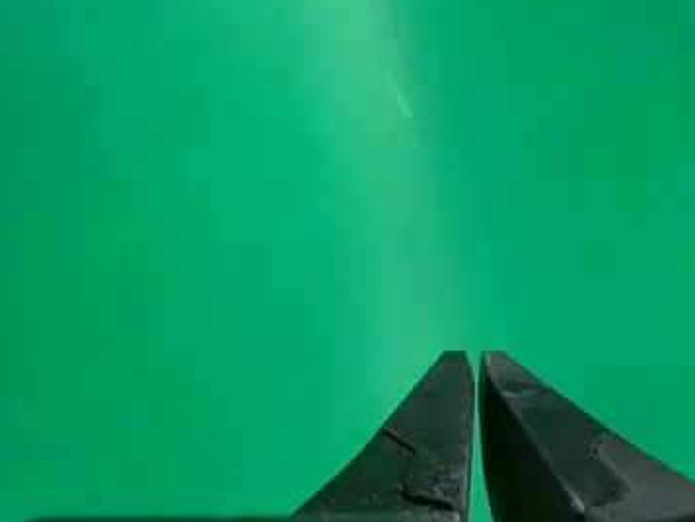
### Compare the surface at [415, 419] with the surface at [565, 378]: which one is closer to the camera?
Pretty sure it's the surface at [415, 419].

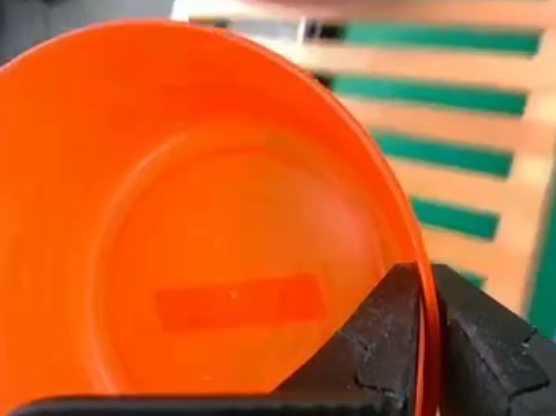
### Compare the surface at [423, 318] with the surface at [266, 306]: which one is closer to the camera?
Pretty sure it's the surface at [423, 318].

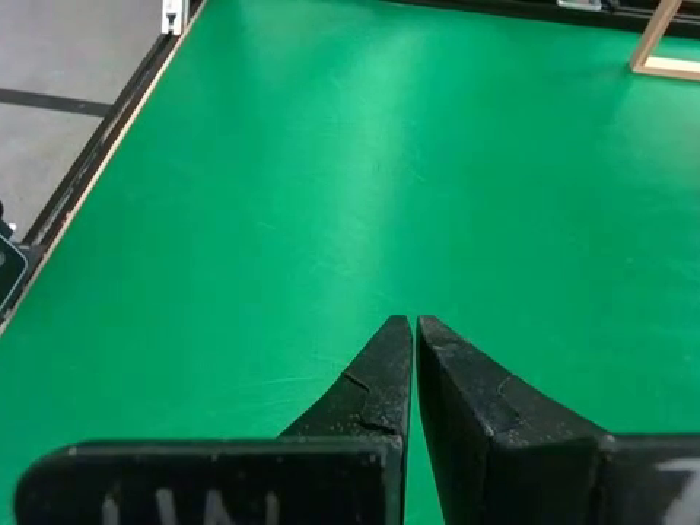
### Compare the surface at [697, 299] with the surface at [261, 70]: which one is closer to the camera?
Pretty sure it's the surface at [697, 299].

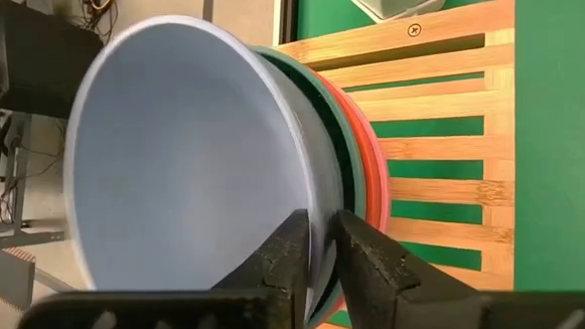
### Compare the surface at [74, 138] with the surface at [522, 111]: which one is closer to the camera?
Pretty sure it's the surface at [74, 138].

